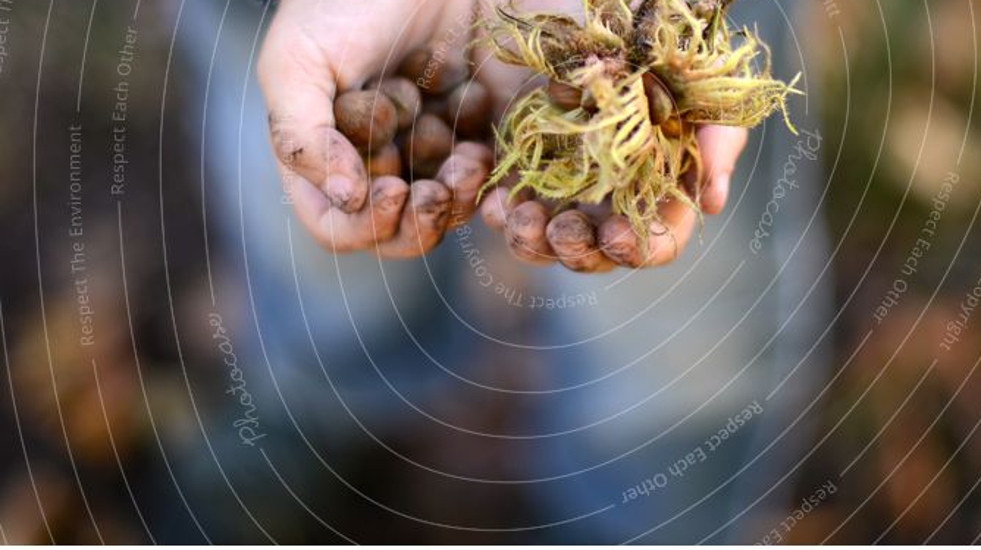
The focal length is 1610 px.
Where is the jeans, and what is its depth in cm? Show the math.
Location: (433, 326)
Edge pixels: (216, 261), (821, 373)
Size in pixels = sqrt((821 - 216)**2 + (373 - 261)**2) = 615 px
Physical size ~ 21.5 cm
Distance = focal length * physical size / size in pixels = 1610 * 21.5 / 615 = 56.3 cm
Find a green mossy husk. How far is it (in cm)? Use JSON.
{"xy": [617, 90], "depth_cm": 44.2}
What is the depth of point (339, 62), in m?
0.492
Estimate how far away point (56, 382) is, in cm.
54.7
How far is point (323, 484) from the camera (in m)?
0.561
